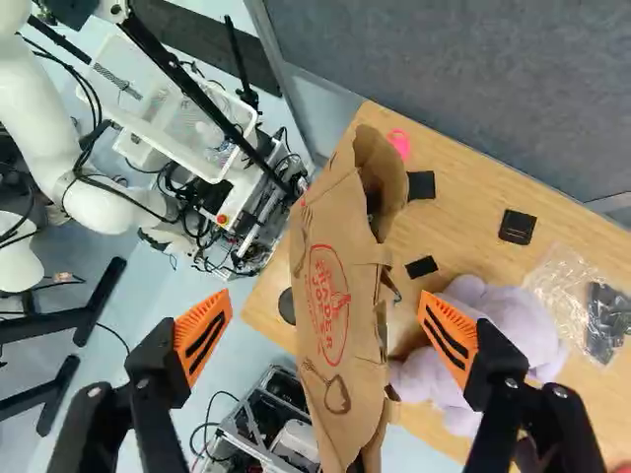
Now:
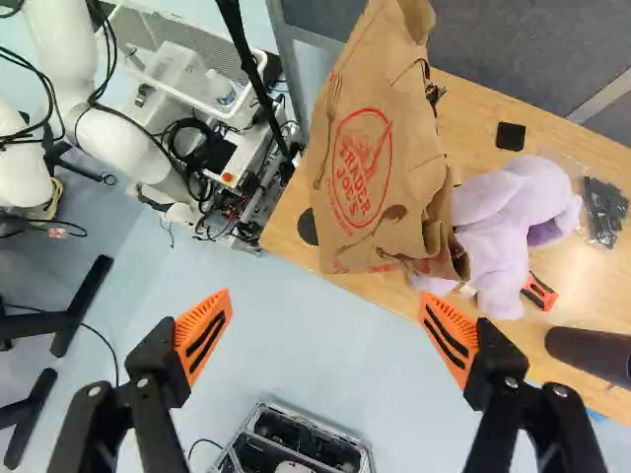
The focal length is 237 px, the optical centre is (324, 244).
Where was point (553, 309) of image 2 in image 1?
hidden
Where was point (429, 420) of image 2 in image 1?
[409, 445]
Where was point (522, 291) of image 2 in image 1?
hidden
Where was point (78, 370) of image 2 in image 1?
[97, 358]
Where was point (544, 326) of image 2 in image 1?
hidden
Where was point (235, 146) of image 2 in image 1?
[231, 185]
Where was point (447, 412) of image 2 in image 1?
hidden
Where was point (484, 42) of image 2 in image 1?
[502, 121]
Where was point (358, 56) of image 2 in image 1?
[325, 203]
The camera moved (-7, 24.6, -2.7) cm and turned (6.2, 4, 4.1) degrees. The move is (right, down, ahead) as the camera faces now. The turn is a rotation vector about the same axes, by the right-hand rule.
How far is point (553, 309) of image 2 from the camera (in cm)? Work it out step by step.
Match in image 1: hidden, so can't triangulate
Depth ≈ 49.0 cm
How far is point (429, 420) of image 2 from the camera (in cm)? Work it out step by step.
Match in image 1: (409, 445)
Lens distortion: small
Without the rotation = (409, 445) rotated by (-6.2, -4, -4.1) degrees = (415, 481)
Disparity in y = 481 - 420 = 61 px
Pixels from centre = 481 - 244 = 237 px
Depth = (focal length · move down - pixels from centre · move ahead) / disparity = (237 · 24.6 - 237 · (-2.7)) / 61 = (5830.2 - (-639.9)) / 61 = 6470.1 / 61 = 106.1 cm
